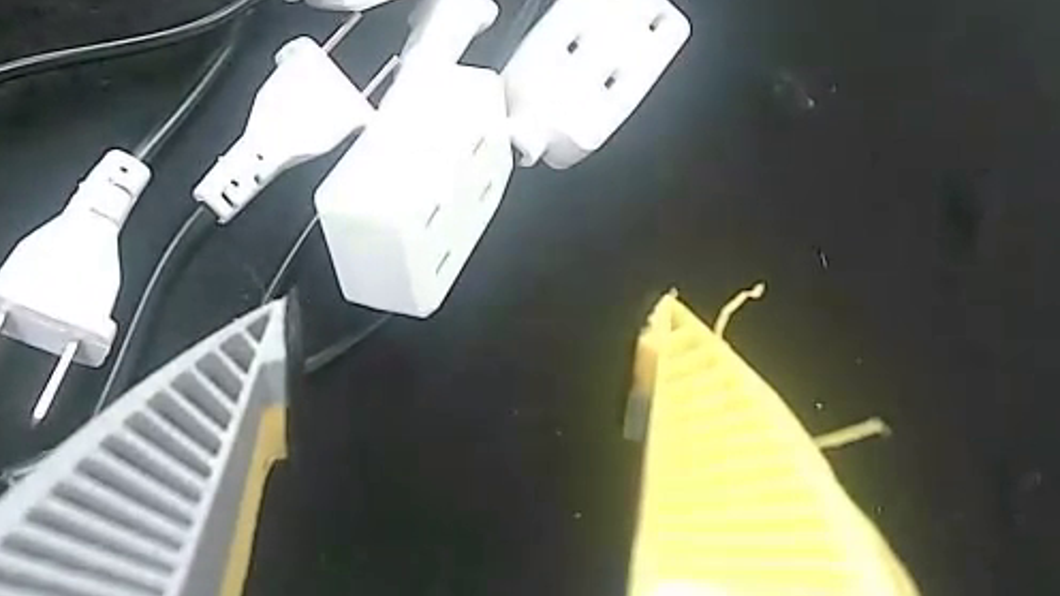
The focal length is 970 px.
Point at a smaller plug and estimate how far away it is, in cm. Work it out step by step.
Location: (281, 118)
Edges: (197, 202), (340, 70)
Size in the image = sqrt((340 - 197)^2 + (202 - 70)^2) = 195 px
Real size ≈ 4.0 cm
Depth = focal length * real size / size in the image = 970 * 4.0 / 195 = 19.9 cm
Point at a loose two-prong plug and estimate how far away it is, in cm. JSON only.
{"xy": [56, 300], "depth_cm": 16.6}
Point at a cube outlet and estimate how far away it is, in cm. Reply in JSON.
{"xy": [415, 204], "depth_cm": 17.4}
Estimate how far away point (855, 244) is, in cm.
26.6
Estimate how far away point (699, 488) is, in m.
0.09
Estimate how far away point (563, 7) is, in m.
0.23
